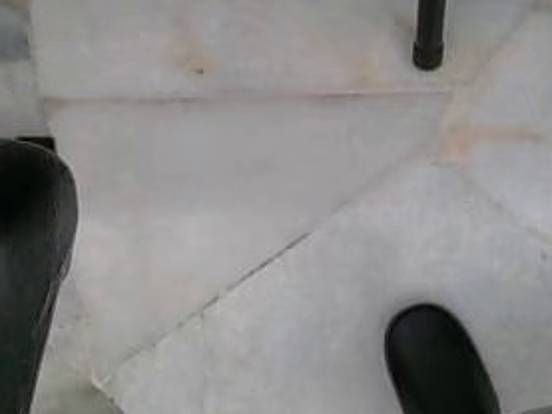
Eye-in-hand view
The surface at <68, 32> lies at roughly 68.3 cm from the camera.
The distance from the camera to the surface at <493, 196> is 63.6 cm.
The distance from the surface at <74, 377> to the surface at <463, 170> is 35.7 cm.
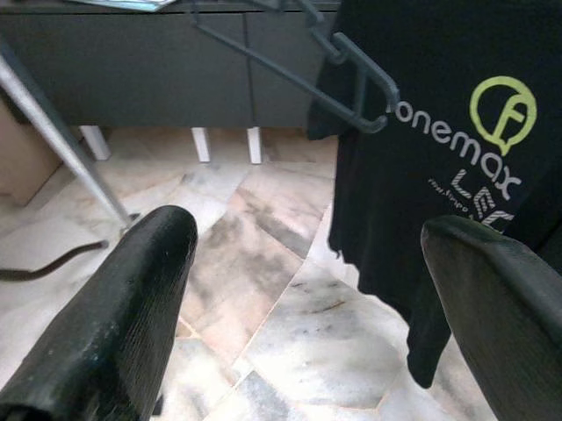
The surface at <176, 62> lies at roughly 92.0 cm from the camera.
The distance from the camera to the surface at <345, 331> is 85.2 cm.
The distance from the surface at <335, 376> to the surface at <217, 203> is 62.7 cm.
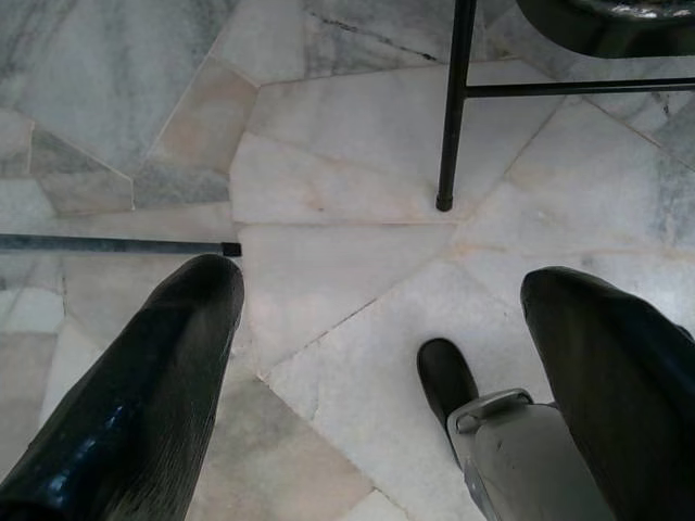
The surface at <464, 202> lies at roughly 65.0 cm from the camera.
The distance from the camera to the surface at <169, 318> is 6.8 cm.
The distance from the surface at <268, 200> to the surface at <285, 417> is 33.2 cm.
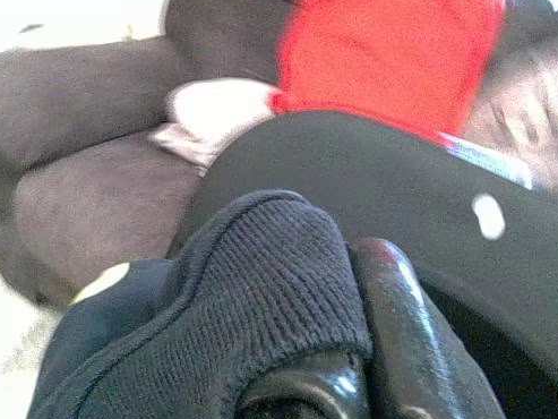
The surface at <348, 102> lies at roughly 83.6 cm from the camera.
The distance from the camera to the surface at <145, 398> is 7.8 cm.
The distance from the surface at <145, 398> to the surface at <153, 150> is 86.6 cm.
